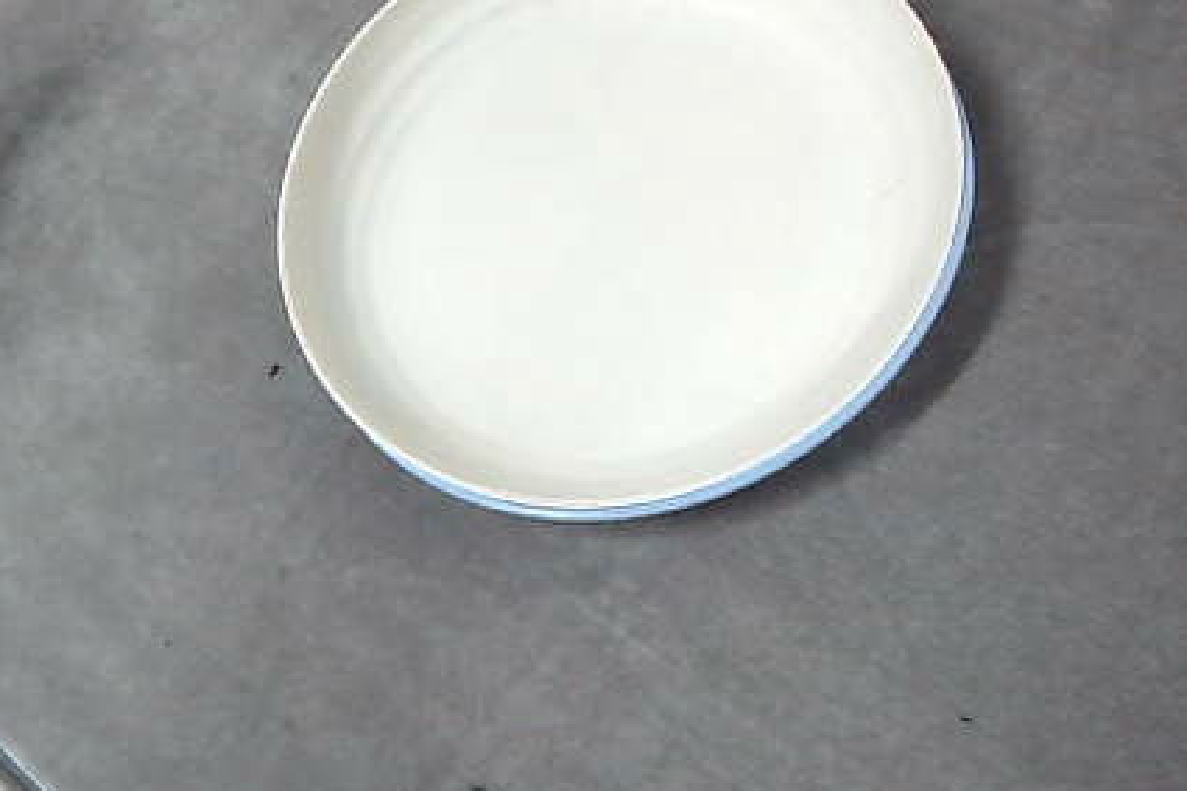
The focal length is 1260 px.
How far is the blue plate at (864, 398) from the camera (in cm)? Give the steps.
Physical size ~ 20.2 cm
Opposite edges: (307, 365), (937, 50)
Apparent size = sqrt((937 - 307)**2 + (365 - 50)**2) = 704 px
Depth = focal length * physical size / apparent size = 1260 * 20.2 / 704 = 36.2 cm
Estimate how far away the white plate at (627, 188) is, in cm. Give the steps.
Physical size ~ 20.2 cm
Opposite edges: (308, 366), (937, 51)
Apparent size = sqrt((937 - 308)**2 + (366 - 51)**2) = 703 px
Depth = focal length * physical size / apparent size = 1260 * 20.2 / 703 = 36.2 cm
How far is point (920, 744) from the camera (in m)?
0.32
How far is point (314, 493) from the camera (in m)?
0.41
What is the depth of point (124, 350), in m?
0.45
